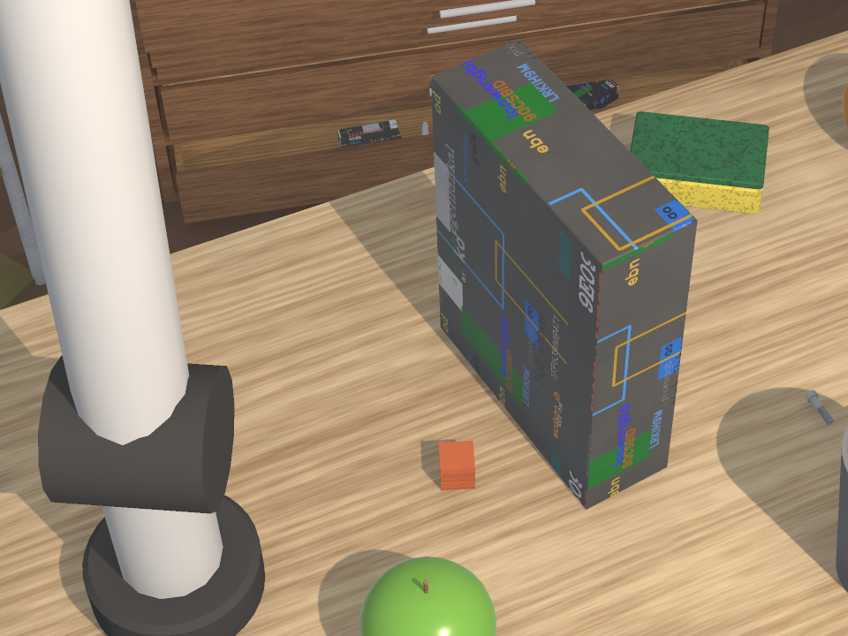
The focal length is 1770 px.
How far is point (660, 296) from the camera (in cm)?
95.1
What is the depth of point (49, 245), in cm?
80.9
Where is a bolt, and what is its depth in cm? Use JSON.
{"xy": [819, 406], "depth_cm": 110.7}
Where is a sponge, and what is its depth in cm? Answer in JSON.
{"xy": [704, 159], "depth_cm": 121.8}
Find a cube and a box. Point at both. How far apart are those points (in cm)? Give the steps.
Cube: at (457, 465), depth: about 106.7 cm
Box: at (559, 268), depth: about 95.2 cm
Difference in the image plane: about 12.7 cm
Depth difference = 106.7 - 95.2 = 11.5 cm
Straight-line distance = sqrt(difference in the image plane^2 + depth difference^2) = sqrt(12.7^2 + 11.5^2) = 17.1 cm
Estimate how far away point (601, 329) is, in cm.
94.2
